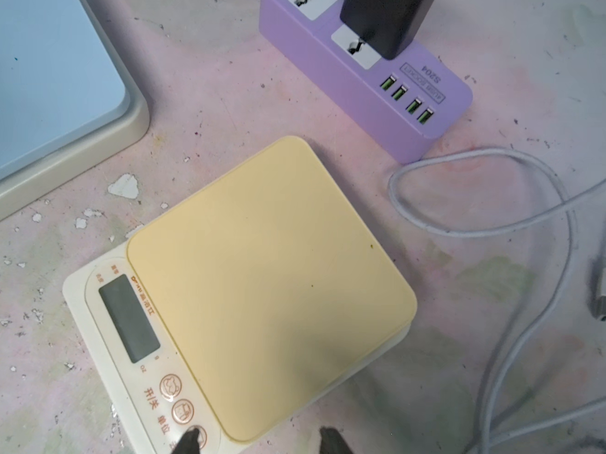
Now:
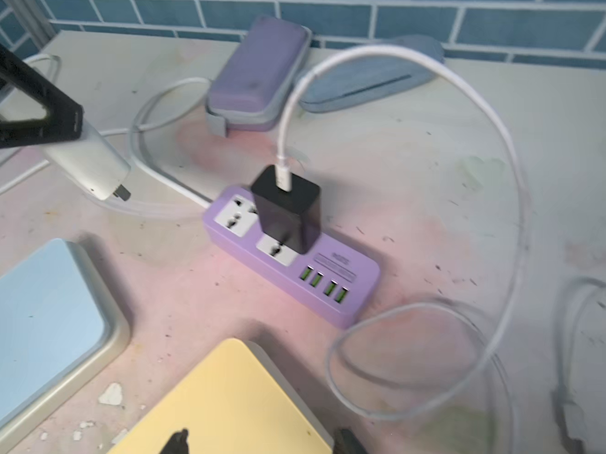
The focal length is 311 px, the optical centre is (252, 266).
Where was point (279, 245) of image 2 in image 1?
[360, 42]
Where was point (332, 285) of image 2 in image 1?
[415, 103]
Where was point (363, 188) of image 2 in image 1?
[454, 12]
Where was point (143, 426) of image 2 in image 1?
[179, 211]
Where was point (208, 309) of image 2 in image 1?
[249, 113]
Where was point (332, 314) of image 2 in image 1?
[408, 137]
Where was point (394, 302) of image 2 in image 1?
[463, 148]
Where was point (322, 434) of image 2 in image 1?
[385, 250]
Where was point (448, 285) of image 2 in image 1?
[521, 142]
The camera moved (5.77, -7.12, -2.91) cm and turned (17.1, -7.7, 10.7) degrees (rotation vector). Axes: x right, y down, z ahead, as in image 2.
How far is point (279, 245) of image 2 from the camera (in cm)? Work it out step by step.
Match in image 1: (360, 42)
Lens distortion: small, but non-square pixels can throw off triangulation
Depth by eye ≈ 26.1 cm
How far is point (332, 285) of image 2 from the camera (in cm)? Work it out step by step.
Match in image 1: (415, 103)
Lens distortion: small, but non-square pixels can throw off triangulation
Depth by eye ≈ 23.7 cm
